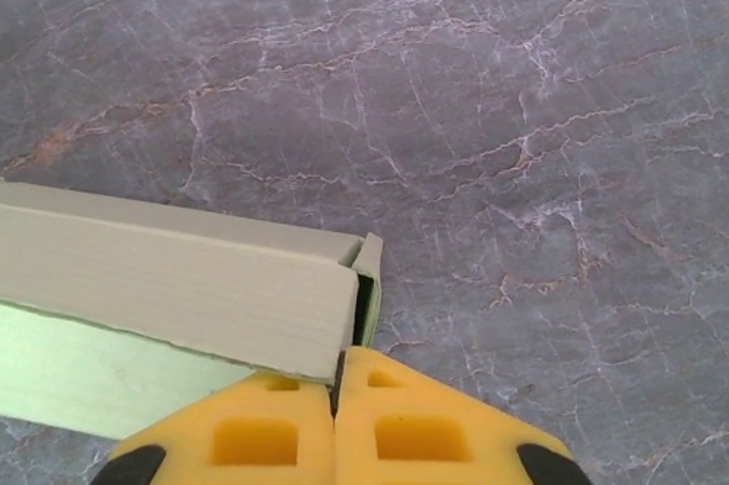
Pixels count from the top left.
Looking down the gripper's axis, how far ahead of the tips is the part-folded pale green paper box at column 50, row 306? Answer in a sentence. The approach depth from the fingertips to the part-folded pale green paper box is about 0.5 cm.
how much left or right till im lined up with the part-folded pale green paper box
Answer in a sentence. Relative to the jaws, the side-to-side position of the part-folded pale green paper box is 4.7 cm left.
